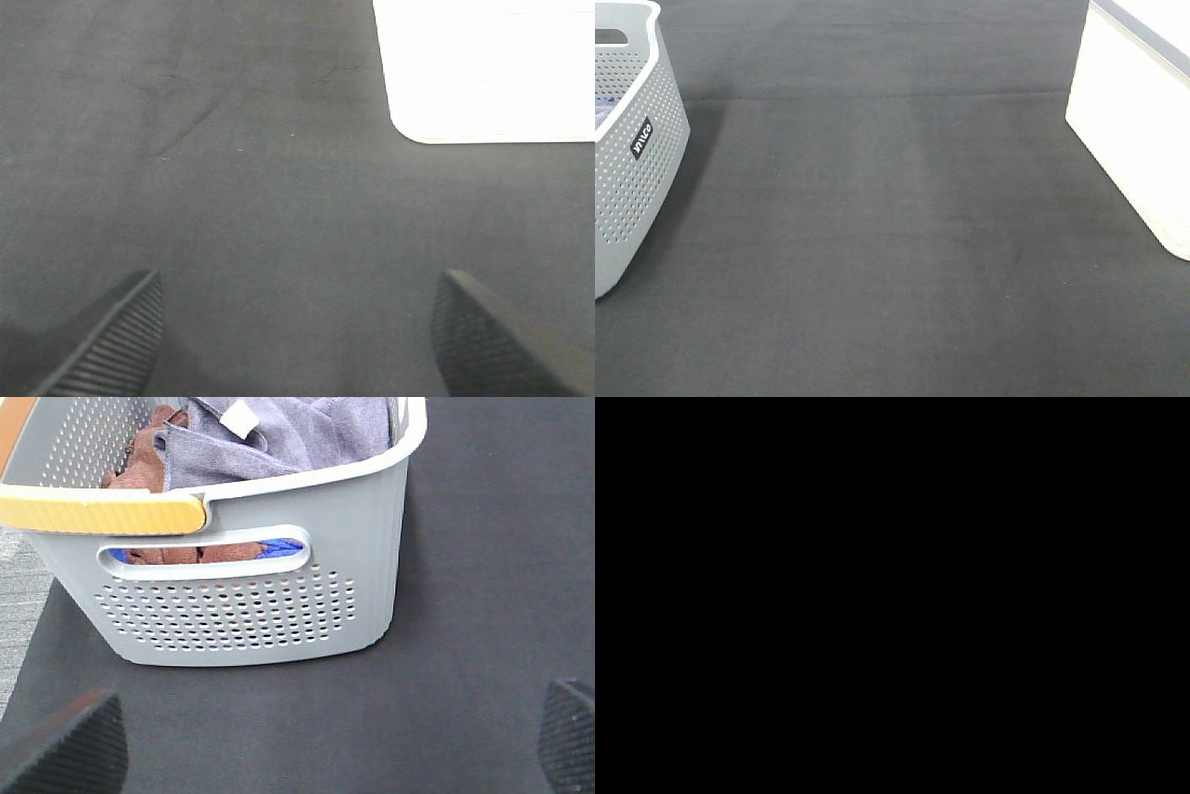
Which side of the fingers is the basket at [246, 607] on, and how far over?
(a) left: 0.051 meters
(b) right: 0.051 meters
a
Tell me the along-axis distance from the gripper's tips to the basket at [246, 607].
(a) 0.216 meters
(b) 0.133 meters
a
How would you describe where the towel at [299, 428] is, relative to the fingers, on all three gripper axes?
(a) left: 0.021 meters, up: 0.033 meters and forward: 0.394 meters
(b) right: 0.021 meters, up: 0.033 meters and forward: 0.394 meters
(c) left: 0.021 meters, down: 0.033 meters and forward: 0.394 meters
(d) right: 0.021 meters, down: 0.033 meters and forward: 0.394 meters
a
